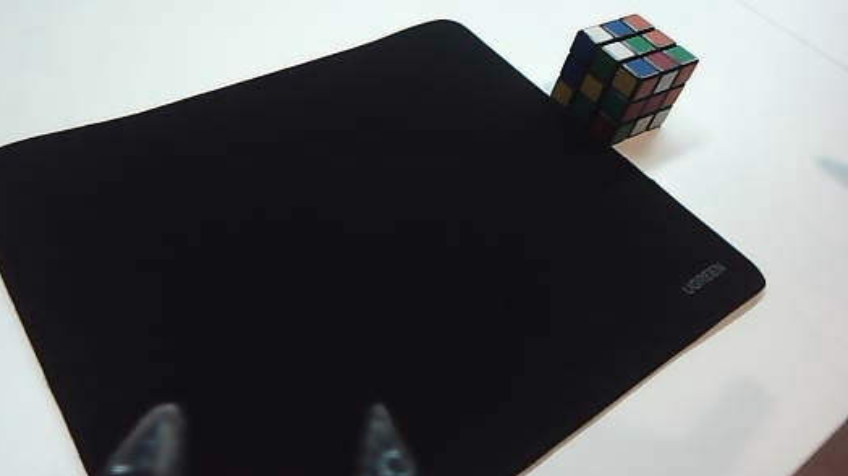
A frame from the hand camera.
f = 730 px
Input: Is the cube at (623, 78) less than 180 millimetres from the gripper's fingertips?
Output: No.
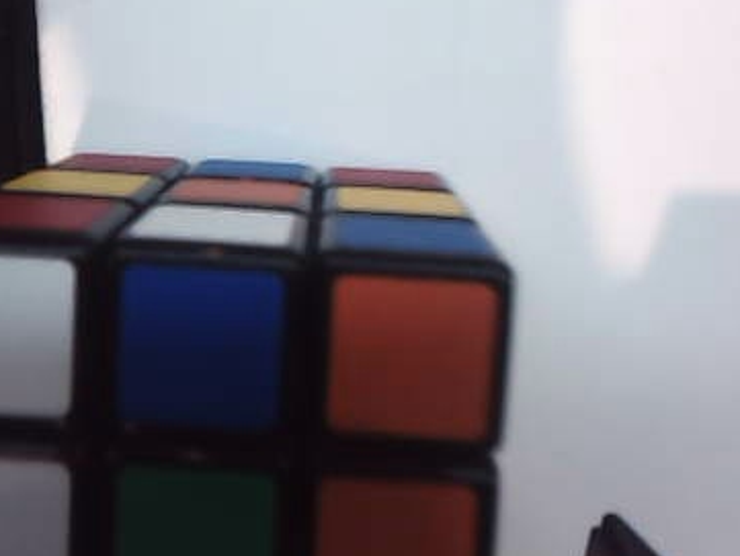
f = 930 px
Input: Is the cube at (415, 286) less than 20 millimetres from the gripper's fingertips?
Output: No.
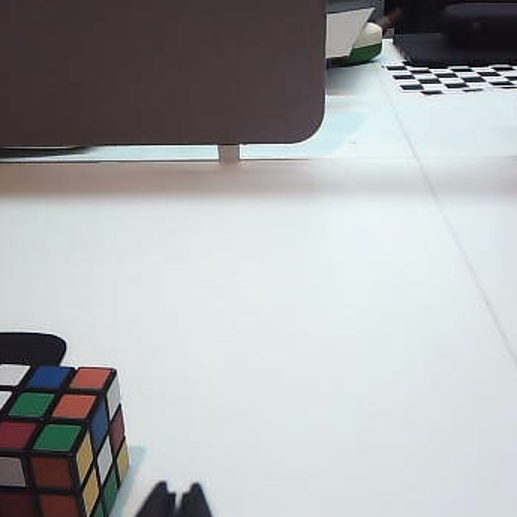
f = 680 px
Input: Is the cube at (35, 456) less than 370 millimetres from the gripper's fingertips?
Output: Yes.
